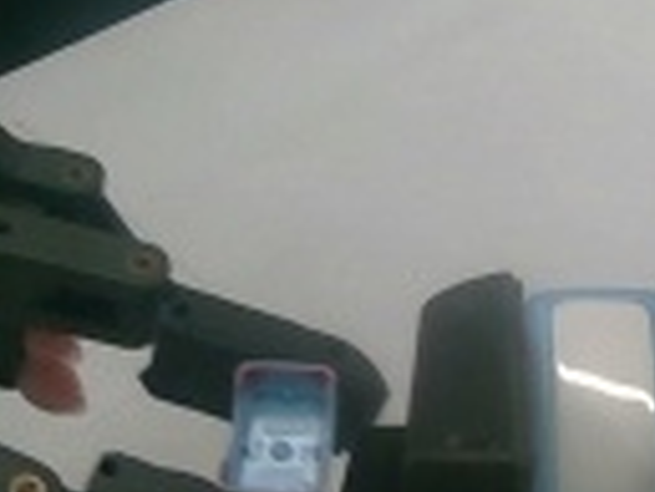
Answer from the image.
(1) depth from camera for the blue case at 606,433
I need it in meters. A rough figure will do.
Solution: 0.08
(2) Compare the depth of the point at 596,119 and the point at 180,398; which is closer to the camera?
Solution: point at 180,398
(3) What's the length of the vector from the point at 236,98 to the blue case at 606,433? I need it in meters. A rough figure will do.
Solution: 0.38
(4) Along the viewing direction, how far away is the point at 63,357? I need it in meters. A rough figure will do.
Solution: 0.22
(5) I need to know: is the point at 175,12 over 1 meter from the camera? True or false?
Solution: false
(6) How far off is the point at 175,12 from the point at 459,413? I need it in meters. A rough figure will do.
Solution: 0.48
